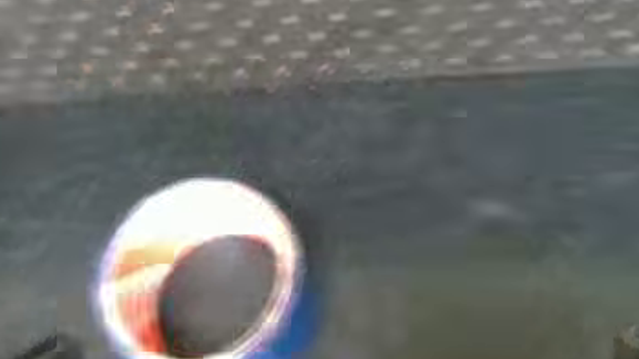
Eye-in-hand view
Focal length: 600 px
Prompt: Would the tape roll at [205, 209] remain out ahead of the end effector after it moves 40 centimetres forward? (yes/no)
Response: no

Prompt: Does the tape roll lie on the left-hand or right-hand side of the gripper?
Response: left

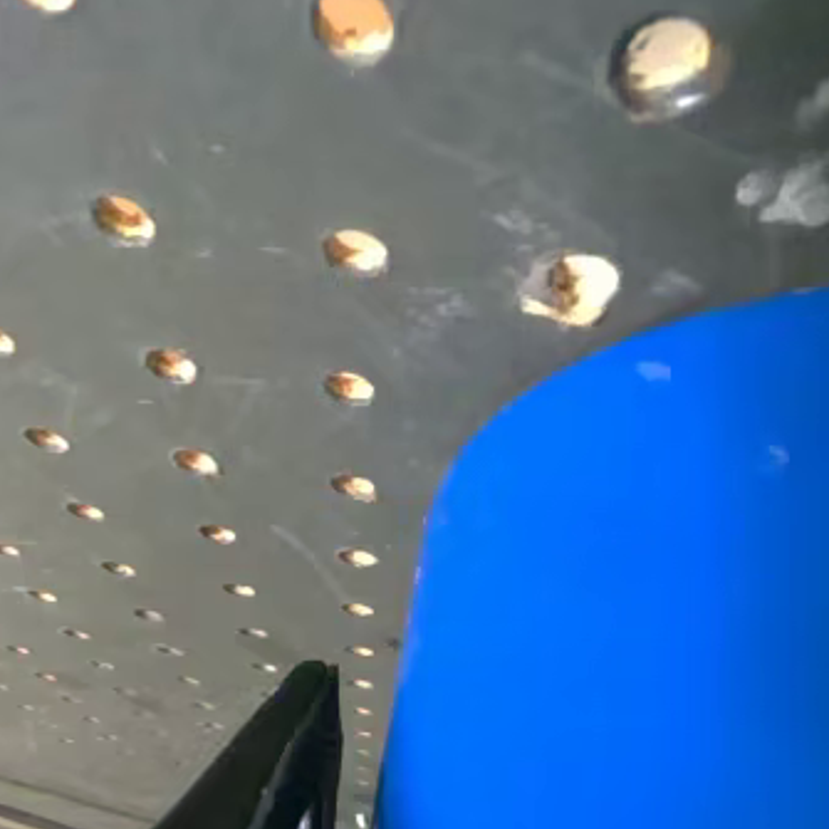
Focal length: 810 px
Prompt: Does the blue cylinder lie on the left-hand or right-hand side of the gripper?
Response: right

